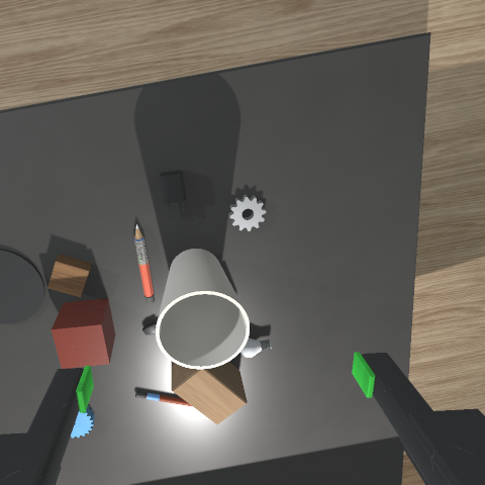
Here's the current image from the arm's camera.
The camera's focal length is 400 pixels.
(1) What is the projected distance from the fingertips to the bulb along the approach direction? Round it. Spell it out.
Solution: Ten inches.
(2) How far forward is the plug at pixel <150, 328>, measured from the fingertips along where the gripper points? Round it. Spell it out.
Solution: Ten inches.
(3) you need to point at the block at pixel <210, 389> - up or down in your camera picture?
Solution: Down.
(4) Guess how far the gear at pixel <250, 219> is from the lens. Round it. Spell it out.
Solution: Sixteen inches.
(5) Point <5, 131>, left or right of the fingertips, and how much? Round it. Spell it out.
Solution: Seven inches to the left.
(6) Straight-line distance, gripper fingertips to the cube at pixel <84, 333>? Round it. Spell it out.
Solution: Eleven inches.
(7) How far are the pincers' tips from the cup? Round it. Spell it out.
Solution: Ten inches.
